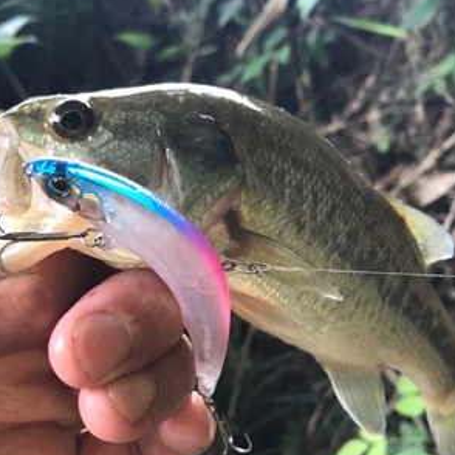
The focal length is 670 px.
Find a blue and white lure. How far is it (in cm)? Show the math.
Pixel: (155, 248)
Edges: (56, 158), (248, 449)
Size in the image = √((248 - 56)² + (449 - 158)²) = 349 px
True size ≈ 6.5 cm
Depth = focal length × true size / size in the image = 670 × 6.5 / 349 = 12.5 cm
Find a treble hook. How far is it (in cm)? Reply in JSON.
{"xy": [41, 239], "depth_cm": 13.2}
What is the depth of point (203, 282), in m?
0.126
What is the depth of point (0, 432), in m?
0.195
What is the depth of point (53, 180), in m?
0.122
